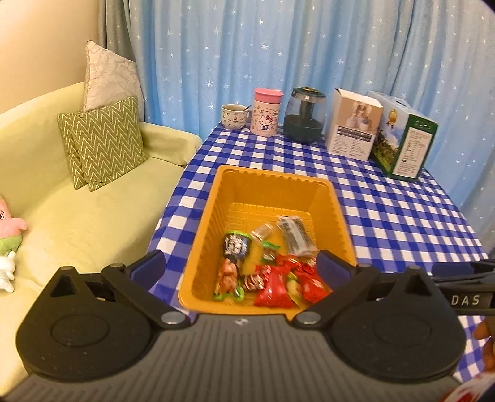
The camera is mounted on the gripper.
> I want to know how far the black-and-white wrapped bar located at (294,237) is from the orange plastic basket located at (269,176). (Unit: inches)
4.8 in
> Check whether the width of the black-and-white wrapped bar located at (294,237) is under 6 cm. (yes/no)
Yes
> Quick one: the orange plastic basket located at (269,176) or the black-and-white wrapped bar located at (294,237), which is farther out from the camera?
The orange plastic basket
